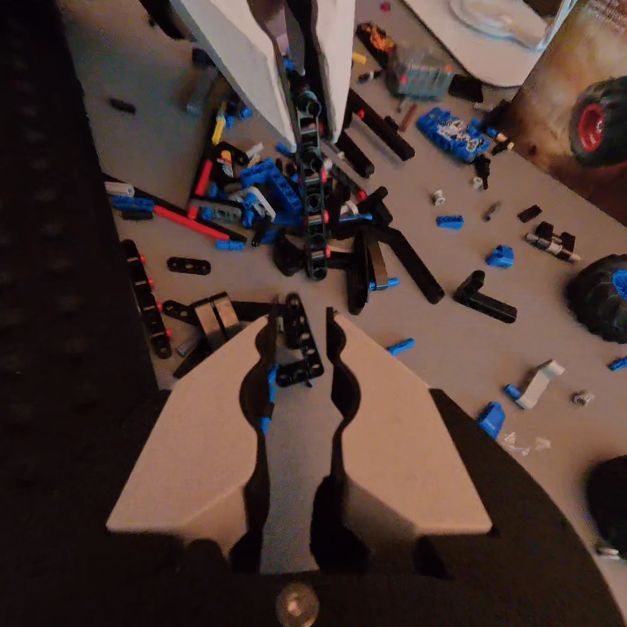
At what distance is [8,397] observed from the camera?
136 millimetres

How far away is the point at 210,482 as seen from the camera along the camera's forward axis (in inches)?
2.61

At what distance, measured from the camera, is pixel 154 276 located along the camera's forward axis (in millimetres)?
202

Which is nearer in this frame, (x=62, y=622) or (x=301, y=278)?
(x=62, y=622)

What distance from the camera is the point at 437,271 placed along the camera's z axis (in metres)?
0.246

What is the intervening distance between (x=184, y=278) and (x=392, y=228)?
0.437 feet

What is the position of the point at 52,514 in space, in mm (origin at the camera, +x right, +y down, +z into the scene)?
(-46, 36, 59)

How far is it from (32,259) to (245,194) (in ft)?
0.371

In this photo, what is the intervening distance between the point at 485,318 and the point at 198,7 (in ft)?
0.673

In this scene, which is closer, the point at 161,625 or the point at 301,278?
the point at 161,625

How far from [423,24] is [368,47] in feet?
0.320

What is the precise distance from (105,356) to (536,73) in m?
0.350

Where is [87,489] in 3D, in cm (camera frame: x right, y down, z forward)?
(-4.2, 3.3, 6.4)

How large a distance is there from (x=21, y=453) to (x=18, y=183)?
0.451ft

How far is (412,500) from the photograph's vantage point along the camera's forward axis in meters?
0.065

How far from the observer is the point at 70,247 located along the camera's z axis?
0.175 m

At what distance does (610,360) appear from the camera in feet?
0.772

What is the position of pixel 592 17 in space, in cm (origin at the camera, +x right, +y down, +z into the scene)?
(17.8, -18.6, 26.4)

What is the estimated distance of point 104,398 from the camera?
0.143 m

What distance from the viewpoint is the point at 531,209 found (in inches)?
11.38
